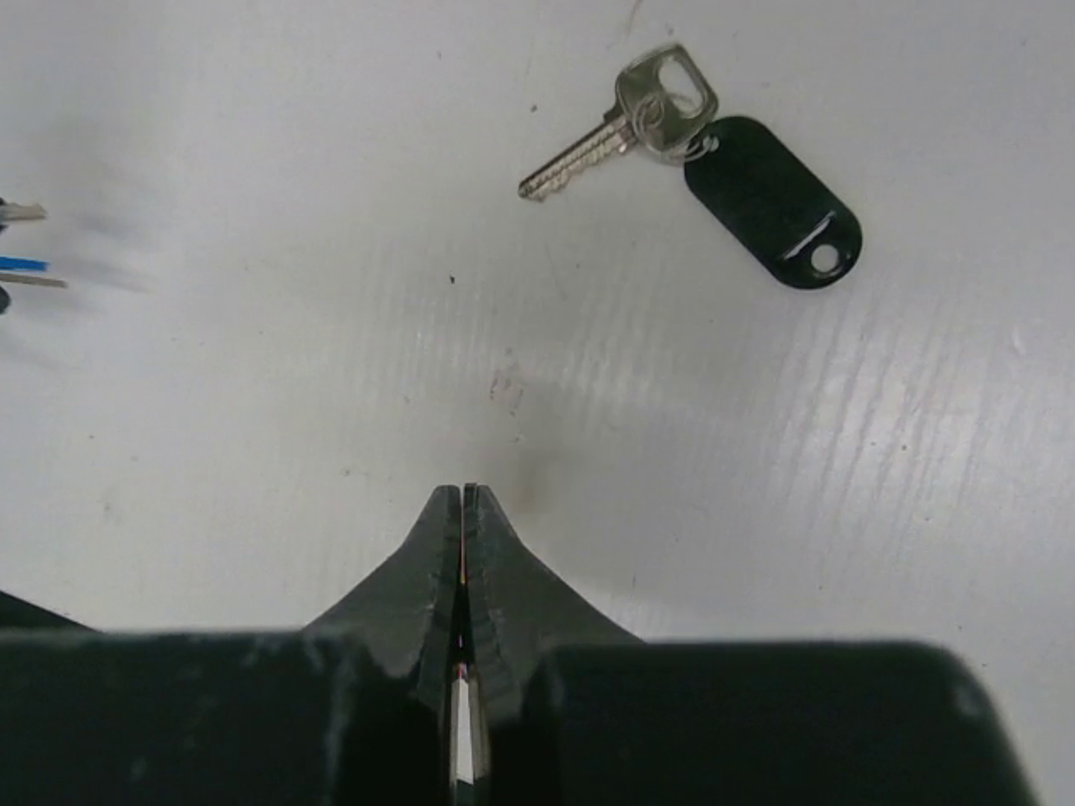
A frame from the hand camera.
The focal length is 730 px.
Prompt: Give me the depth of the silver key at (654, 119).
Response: Approx. 18.0 cm.

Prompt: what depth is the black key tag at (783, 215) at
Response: Approx. 17.1 cm.

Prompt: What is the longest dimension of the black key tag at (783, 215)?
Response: Approx. 4.7 cm.

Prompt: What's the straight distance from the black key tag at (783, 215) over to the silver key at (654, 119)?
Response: Approx. 3.9 cm.

